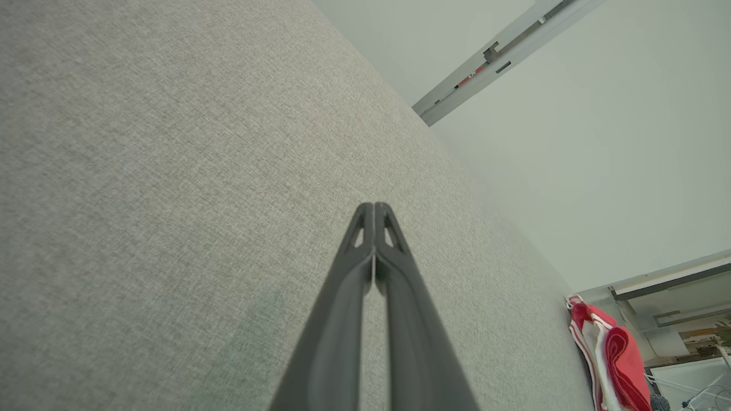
how far away is the point at 89,17 from the point at 243,370
Measure in centimeters.
20.3 cm
Which is farther out, the point at 350,28 or the point at 136,164?
The point at 350,28
closer to camera: the point at 517,375 or the point at 472,85?
The point at 517,375
